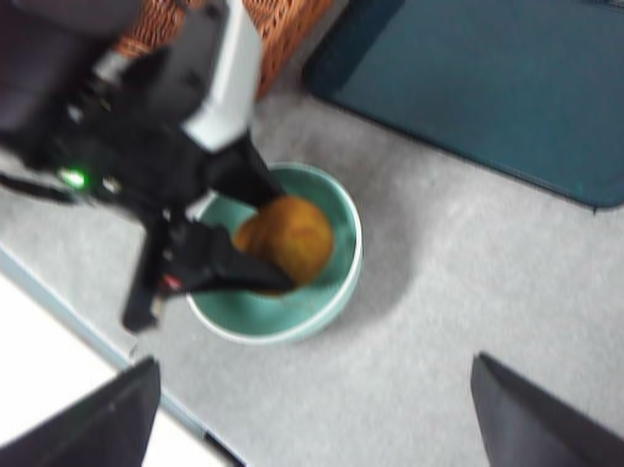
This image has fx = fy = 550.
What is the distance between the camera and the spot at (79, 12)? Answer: About 7.3 inches.
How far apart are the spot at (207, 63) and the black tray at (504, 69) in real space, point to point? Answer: About 10.4 inches.
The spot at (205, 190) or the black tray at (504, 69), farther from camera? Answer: The black tray at (504, 69).
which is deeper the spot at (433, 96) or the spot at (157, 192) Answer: The spot at (433, 96).
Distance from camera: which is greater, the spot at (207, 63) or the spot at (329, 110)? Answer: The spot at (329, 110).
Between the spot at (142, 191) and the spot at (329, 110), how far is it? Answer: About 9.1 inches.
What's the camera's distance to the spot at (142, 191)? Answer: About 9.8 inches.
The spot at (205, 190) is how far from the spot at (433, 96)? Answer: About 8.6 inches.
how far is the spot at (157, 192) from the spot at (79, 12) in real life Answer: About 3.4 inches.
